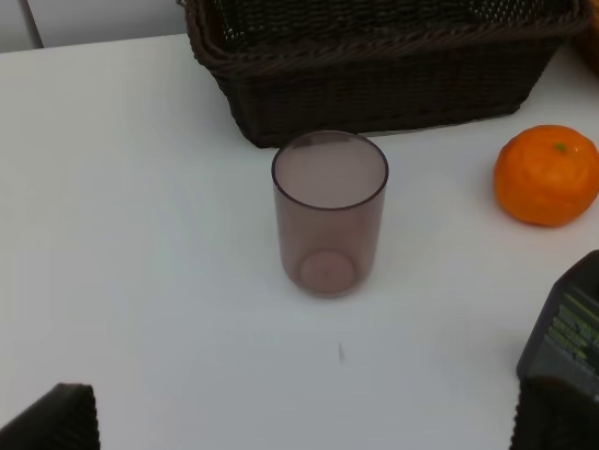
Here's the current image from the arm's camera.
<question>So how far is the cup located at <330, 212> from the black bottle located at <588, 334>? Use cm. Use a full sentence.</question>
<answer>The distance from the cup located at <330, 212> to the black bottle located at <588, 334> is 14.6 cm.</answer>
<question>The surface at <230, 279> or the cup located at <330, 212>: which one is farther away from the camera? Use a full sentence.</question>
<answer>Of the surface at <230, 279> and the cup located at <330, 212>, the one with the larger depth is the surface at <230, 279>.</answer>
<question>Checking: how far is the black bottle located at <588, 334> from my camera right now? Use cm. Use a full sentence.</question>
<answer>Measured from the camera, the black bottle located at <588, 334> is 34.2 cm away.</answer>
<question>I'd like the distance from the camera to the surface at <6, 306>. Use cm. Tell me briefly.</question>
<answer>The depth of the surface at <6, 306> is 45.6 cm.</answer>
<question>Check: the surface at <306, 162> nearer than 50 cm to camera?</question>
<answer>yes</answer>
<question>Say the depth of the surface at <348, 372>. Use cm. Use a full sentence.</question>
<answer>The photo places the surface at <348, 372> at a depth of 42.1 cm.</answer>
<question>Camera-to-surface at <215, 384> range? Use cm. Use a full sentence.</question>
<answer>The photo places the surface at <215, 384> at a depth of 41.6 cm.</answer>
